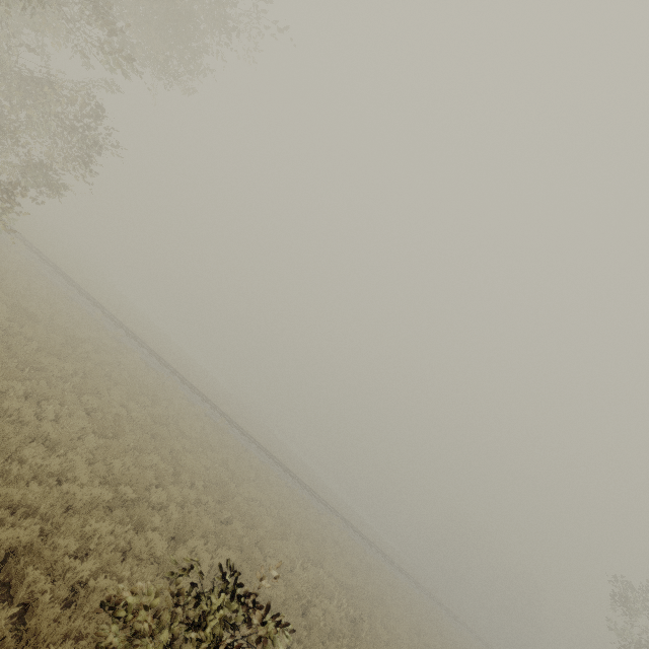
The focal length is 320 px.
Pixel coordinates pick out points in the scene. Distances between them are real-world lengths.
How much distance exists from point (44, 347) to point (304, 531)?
50.9ft

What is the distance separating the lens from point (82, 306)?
22625 millimetres

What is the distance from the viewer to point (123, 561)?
7406mm

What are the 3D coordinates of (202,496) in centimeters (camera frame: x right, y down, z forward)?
(-458, 644, 1216)

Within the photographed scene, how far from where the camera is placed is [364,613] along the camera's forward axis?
15766 millimetres

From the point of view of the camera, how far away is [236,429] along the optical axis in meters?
27.7

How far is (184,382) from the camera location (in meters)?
26.4

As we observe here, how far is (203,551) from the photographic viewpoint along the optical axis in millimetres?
9078

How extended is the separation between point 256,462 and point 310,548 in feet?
27.4

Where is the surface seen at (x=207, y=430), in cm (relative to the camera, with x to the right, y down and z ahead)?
(-782, 707, 2166)

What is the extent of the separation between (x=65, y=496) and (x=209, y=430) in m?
15.5

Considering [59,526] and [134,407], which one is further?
[134,407]

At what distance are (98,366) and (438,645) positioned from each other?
26.4 metres

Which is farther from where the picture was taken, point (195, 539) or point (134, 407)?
point (134, 407)

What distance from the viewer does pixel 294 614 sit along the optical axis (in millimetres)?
10203

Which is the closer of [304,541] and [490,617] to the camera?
[304,541]

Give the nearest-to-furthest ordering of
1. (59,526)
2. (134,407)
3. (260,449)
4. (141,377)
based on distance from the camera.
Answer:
1. (59,526)
2. (134,407)
3. (141,377)
4. (260,449)

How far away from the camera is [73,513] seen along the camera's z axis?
715cm

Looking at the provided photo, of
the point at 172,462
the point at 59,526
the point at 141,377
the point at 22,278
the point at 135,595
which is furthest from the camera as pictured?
the point at 141,377

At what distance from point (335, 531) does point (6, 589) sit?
24169 millimetres
